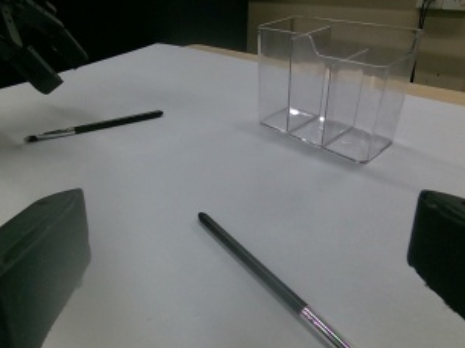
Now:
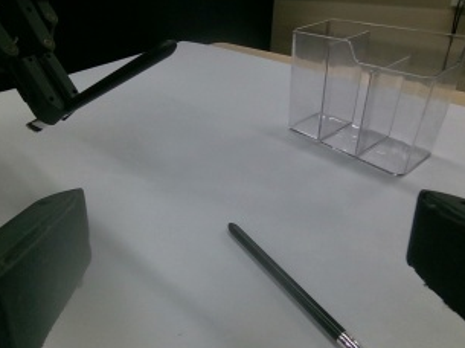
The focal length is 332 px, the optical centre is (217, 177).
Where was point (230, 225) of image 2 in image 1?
[200, 214]
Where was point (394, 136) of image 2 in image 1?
[357, 126]
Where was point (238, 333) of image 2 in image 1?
[207, 316]
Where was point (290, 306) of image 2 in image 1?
[258, 288]
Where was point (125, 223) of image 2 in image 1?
[98, 219]
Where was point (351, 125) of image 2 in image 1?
[318, 119]
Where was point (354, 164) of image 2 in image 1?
[320, 153]
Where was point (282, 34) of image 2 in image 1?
[254, 35]
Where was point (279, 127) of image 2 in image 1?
[250, 122]
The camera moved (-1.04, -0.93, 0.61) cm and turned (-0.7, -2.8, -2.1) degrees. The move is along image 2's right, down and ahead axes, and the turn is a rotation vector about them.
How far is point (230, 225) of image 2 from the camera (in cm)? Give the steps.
In image 1: (200, 214)
Lens distortion: small
With the camera's turn undone = (200, 214) rotated by (0.7, 2.8, 2.1) degrees = (215, 210)
Shift in x = 215 - 230 = -15 px
Pixels from centre = 215 - 217 = -2 px
Depth = (focal length × move right - pixels from centre × move ahead) / shift = (332 × (-1.04) - (-2) × 0.61) / (-15) = (-345.28 - (-1.22)) / (-15) = -344.06 / (-15) = 22.9 cm
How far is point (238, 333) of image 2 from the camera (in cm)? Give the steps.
In image 1: (207, 316)
Lens distortion: small
With the camera's turn undone = (207, 316) rotated by (0.7, 2.8, 2.1) degrees = (218, 311)
Shift in y = 311 - 333 = -22 px
Pixels from centre = 311 - 177 = 134 px
Depth = (focal length × move down - pixels from centre × move ahead) / shift = (332 × (-0.93) - 134 × 0.61) / (-22) = (-308.76 - 81.74) / (-22) = -390.5 / (-22) = 17.8 cm
